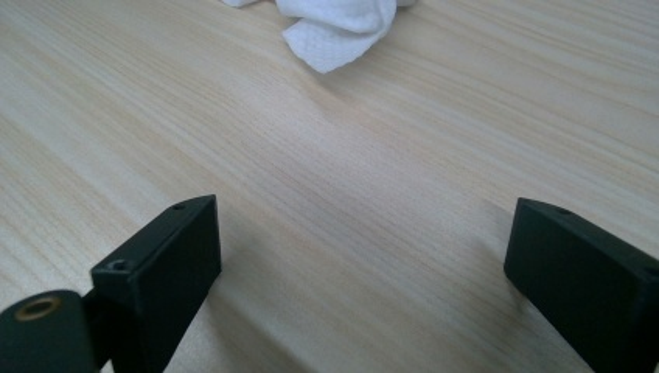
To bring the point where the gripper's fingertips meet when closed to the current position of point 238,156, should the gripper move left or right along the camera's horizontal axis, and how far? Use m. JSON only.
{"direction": "left", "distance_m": 0.041}

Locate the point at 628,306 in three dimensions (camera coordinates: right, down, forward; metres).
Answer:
(0.052, 0.021, 0.058)

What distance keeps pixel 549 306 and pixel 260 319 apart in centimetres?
7.2

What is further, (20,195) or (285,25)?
(285,25)

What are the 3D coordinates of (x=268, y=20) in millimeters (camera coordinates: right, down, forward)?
(-27, -76, 153)

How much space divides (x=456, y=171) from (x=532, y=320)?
5.0cm

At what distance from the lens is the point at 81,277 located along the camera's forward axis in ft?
0.325

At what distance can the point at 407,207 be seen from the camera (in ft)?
0.362

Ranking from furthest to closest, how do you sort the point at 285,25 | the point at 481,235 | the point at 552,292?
the point at 285,25 > the point at 481,235 > the point at 552,292

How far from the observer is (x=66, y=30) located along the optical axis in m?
0.150

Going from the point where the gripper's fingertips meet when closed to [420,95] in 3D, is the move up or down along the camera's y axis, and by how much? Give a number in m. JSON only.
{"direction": "up", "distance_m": 0.044}

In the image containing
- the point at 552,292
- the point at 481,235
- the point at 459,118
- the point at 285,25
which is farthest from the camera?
the point at 285,25

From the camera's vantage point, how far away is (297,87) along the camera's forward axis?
0.134 meters

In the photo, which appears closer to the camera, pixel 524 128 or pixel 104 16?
pixel 524 128

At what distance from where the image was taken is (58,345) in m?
0.046

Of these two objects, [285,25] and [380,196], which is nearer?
[380,196]

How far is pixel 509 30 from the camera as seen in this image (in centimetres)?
15.0

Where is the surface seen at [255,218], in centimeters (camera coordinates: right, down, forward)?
(-2.3, 1.0, 10.8)

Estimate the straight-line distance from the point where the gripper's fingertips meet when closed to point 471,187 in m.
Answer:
0.040

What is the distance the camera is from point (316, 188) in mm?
113

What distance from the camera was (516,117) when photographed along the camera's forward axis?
5.02 inches

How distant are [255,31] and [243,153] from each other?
0.210ft

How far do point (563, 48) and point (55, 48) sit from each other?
0.219 metres

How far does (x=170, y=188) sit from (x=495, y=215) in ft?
0.353

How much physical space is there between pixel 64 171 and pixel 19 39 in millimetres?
80

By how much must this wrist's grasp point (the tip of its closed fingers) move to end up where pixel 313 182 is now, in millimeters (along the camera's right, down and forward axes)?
(-14, -10, 2)

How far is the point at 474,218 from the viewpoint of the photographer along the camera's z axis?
108 millimetres
